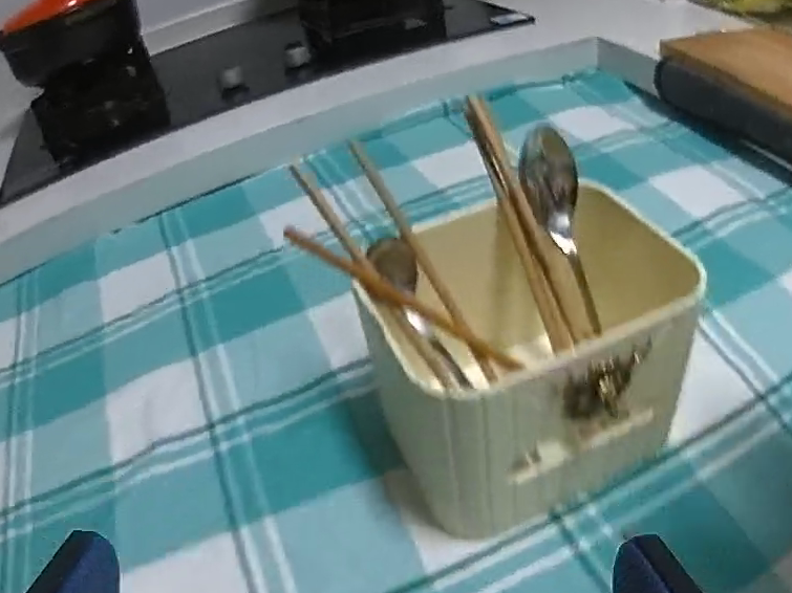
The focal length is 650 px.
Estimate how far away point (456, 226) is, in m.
0.364
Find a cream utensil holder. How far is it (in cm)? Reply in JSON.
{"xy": [498, 455], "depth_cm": 29.8}
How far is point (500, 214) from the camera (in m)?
0.364
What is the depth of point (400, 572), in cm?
34.5
